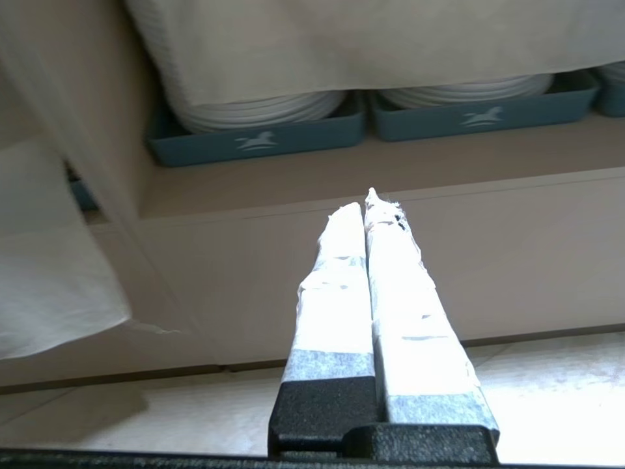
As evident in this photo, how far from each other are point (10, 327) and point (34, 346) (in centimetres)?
3.5

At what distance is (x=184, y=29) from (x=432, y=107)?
273 millimetres

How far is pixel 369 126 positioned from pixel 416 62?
0.107 meters

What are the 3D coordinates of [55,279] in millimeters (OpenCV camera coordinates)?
(-296, 52, 486)

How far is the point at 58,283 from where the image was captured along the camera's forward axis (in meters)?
0.489

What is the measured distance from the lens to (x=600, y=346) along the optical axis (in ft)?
2.277

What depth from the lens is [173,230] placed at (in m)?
0.470

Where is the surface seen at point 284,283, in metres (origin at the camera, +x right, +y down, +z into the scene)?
(-0.036, 0.064, 0.543)

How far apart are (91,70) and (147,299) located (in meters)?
0.290

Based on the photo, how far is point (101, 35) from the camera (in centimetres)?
42.9

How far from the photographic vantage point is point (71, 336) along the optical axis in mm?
515

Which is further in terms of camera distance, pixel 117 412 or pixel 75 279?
pixel 117 412

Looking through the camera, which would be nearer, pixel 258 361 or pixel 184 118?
pixel 184 118

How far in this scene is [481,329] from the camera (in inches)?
26.12

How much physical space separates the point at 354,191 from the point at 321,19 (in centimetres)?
17.0

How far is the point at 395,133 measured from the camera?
486 mm

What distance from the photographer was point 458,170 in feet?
1.481

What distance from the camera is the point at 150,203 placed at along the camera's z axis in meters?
0.475

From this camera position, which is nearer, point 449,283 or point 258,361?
point 449,283

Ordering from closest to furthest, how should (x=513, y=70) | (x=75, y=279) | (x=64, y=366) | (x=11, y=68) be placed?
1. (x=11, y=68)
2. (x=513, y=70)
3. (x=75, y=279)
4. (x=64, y=366)

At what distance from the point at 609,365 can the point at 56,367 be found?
3.037 feet

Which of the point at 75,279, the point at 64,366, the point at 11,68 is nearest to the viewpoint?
the point at 11,68

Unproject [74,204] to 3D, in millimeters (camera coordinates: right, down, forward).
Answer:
(-256, -32, 454)
